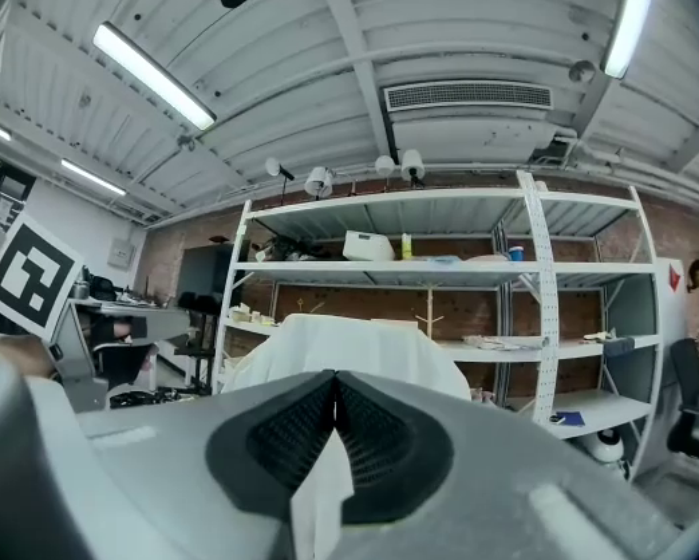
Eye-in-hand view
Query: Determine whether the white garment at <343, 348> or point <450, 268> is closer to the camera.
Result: The white garment at <343, 348>.
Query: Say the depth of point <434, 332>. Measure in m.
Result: 1.478 m.
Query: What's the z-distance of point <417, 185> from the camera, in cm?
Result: 117.9 cm.
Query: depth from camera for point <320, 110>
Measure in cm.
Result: 146.9 cm.
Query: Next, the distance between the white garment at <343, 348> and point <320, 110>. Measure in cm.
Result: 200.7 cm.
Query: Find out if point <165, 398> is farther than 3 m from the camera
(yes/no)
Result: No.
